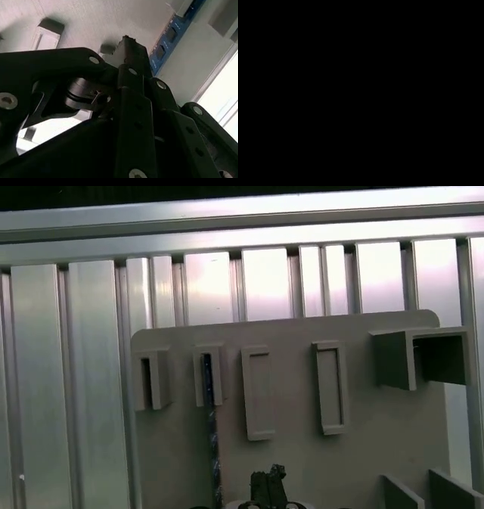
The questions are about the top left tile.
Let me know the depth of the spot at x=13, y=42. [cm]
19.3 centimeters
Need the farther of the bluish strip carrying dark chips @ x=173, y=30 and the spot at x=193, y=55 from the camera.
the spot at x=193, y=55
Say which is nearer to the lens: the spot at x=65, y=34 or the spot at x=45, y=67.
the spot at x=45, y=67
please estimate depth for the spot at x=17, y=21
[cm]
18.4 centimeters
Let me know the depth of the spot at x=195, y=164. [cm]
8.2 centimeters
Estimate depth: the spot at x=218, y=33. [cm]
19.3 centimeters
